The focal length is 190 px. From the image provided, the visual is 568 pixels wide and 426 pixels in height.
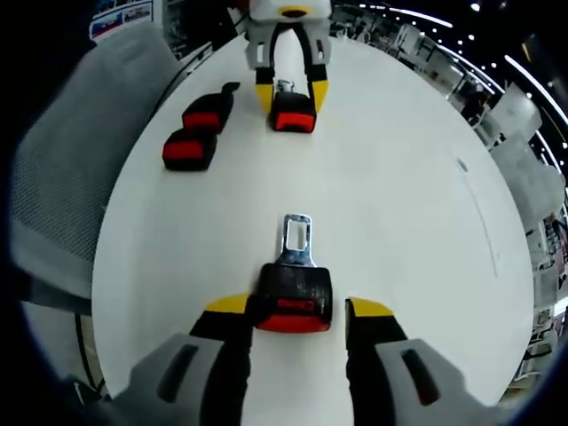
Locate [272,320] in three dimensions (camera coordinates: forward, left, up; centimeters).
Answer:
(10.3, 1.1, -6.4)

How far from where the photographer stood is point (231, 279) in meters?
0.13

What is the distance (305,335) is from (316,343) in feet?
0.04

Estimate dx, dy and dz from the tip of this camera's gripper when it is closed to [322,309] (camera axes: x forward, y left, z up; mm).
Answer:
(-19, -17, 4)

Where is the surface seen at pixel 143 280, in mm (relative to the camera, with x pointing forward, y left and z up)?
(117, 124, -53)

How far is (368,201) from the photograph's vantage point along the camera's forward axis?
180 mm

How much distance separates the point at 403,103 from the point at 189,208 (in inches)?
19.83

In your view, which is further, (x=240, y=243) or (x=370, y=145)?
(x=370, y=145)

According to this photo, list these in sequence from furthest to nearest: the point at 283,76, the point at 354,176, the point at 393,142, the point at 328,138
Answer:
the point at 283,76 > the point at 393,142 > the point at 328,138 > the point at 354,176

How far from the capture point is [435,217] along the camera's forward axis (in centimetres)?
18.7

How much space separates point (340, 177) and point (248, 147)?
10.4cm

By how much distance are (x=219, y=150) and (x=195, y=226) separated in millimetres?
90

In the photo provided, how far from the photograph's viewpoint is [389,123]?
0.871 feet

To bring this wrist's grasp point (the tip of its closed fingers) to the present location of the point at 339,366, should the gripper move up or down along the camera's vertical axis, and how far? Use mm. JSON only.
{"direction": "down", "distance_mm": 57}

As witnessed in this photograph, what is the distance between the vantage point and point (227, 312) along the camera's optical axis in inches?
3.26

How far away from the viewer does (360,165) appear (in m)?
0.20

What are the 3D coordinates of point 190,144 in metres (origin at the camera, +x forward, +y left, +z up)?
(0.148, 0.092, 0.068)

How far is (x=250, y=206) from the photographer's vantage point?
16.1 centimetres

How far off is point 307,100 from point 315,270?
19.7 cm

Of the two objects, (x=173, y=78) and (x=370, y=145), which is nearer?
(x=370, y=145)

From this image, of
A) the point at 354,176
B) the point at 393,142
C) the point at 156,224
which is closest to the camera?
the point at 156,224

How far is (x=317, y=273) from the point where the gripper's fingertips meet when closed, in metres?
0.03

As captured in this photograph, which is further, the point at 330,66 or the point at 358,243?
the point at 330,66

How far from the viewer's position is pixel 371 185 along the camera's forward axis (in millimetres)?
191

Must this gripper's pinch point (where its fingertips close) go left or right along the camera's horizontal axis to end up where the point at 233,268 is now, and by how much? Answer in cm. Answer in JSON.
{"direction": "left", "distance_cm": 4.6}

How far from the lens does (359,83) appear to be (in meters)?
0.34

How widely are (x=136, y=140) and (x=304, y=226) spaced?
28.9 cm
